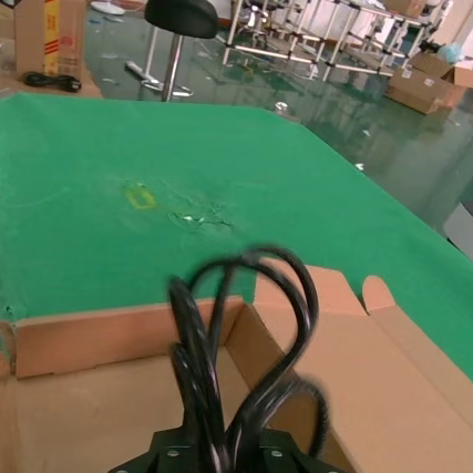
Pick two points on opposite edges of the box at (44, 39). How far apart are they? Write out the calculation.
Actual size ~ 21.9 cm
Endpoints: (16, 39), (82, 39)
Size in the image = 82 - 16 = 66 px
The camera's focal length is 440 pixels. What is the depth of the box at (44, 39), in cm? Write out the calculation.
Distance = focal length * actual size / size in the image = 440 * 21.9 / 66 = 146.0 cm
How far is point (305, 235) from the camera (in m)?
0.55
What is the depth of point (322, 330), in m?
0.39
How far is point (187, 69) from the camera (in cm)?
377.4
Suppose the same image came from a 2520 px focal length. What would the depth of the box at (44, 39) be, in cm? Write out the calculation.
Distance = focal length * actual size / size in the image = 2520 * 21.9 / 66 = 836.2 cm
